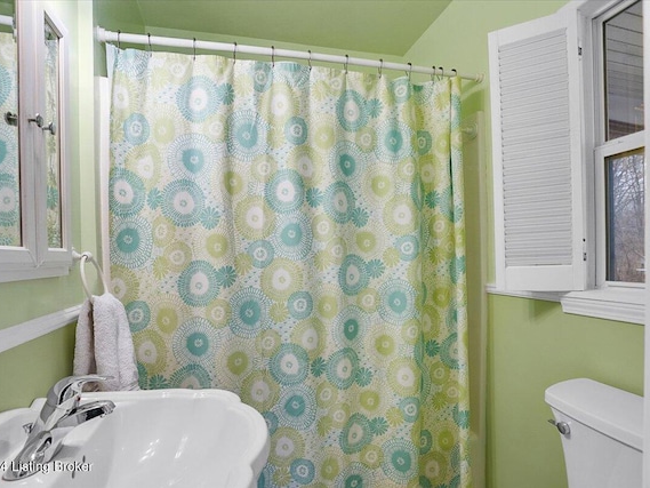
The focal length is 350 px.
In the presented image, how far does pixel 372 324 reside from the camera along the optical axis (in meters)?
1.49

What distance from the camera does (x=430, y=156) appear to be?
5.23 ft

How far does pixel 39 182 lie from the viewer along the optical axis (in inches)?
31.9

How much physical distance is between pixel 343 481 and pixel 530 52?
1803 millimetres

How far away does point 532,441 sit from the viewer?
1.35 metres

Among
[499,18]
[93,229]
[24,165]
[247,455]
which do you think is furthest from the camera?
[499,18]

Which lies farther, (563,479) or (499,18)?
(499,18)

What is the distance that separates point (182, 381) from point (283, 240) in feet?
2.15

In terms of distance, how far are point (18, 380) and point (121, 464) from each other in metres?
0.28

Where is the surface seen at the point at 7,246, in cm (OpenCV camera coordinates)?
(-61, 0, 68)

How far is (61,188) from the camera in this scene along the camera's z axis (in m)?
0.95

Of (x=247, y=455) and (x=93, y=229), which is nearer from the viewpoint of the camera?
(x=247, y=455)

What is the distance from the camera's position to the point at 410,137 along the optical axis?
1508mm

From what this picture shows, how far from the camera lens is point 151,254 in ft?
4.28

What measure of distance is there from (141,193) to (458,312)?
1.37 meters

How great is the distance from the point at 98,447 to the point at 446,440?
1.41 m

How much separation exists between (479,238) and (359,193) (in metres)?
0.64

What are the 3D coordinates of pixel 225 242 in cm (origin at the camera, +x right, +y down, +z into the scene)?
(-38, 0, 135)

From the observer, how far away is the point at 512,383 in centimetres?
146

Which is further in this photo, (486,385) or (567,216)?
(486,385)

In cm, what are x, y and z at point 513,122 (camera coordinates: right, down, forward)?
(68, -44, 125)

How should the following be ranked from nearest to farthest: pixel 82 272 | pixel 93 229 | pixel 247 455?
1. pixel 247 455
2. pixel 82 272
3. pixel 93 229

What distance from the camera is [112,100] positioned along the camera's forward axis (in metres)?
1.29
